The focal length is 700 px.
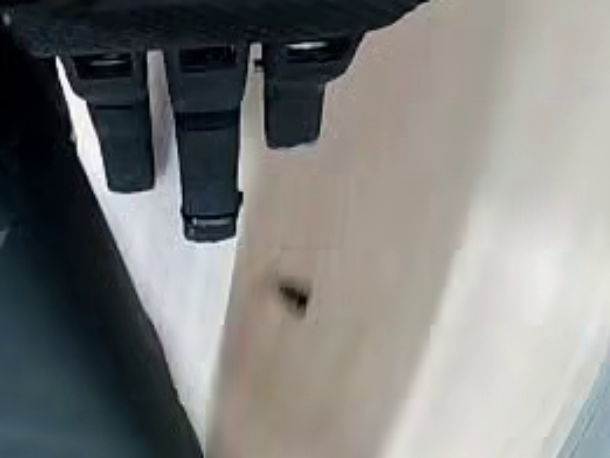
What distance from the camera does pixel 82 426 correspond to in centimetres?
7.0

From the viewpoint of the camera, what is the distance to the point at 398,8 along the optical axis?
74mm

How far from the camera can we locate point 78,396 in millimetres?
68

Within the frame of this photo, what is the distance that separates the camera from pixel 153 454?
79 mm

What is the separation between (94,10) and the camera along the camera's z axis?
0.205 feet

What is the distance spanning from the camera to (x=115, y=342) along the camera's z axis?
0.07 meters

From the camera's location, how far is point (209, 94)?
0.14 meters

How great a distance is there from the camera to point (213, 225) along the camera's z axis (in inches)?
7.18
